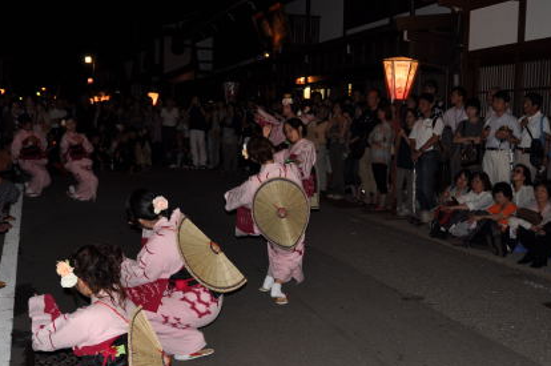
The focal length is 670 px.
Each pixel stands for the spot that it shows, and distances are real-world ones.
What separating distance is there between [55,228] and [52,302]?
6610 mm

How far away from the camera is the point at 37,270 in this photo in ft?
24.7

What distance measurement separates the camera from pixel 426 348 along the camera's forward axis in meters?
5.34

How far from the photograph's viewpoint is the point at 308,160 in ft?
25.4

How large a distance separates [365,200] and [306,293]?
640 cm

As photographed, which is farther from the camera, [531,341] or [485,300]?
[485,300]

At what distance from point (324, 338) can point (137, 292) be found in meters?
1.59

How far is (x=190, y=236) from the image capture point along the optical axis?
510 centimetres

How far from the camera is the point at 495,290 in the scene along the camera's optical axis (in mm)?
7057

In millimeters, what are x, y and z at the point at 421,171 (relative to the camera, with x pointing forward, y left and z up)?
(10936, -2357, 192)

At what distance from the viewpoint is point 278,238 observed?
6.44 m

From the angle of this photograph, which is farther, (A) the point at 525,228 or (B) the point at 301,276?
(A) the point at 525,228

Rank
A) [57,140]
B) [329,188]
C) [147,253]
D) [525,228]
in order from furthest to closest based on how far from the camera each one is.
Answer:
[57,140] → [329,188] → [525,228] → [147,253]

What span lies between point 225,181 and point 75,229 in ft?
22.1

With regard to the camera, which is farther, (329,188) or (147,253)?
(329,188)

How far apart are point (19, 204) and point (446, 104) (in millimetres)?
9035

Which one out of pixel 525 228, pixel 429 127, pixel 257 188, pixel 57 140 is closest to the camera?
pixel 257 188

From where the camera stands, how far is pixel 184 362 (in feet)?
16.3

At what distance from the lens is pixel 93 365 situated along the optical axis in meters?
3.49

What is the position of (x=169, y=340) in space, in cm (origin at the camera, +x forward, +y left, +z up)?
(499, 79, -118)

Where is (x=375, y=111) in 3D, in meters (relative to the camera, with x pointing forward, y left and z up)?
(12.77, -1.89, 1.35)

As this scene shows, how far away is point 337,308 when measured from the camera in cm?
635

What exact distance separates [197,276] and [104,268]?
57.4 inches
